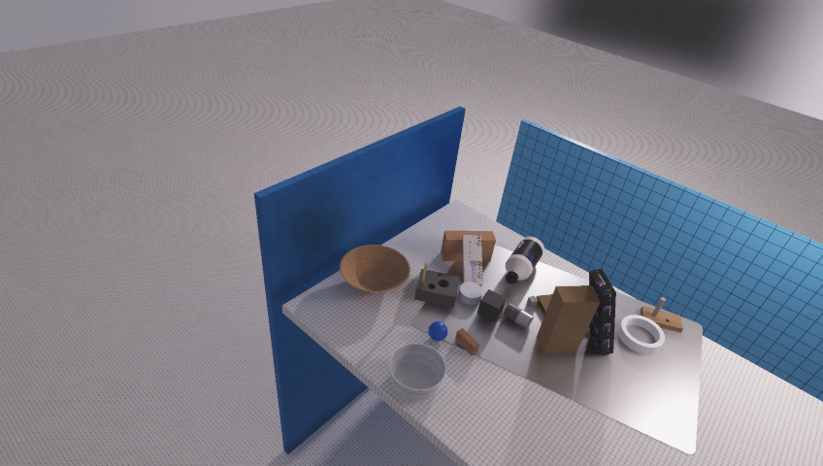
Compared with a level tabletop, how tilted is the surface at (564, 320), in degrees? 90
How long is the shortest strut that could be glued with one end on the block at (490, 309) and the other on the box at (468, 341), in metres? 0.08
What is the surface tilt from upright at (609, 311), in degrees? 0
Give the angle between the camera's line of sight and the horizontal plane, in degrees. 38
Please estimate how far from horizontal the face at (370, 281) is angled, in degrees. 0
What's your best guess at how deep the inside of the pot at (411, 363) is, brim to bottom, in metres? 0.05
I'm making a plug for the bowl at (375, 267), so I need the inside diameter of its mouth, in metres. 0.16
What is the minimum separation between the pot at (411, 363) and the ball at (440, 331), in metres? 0.05
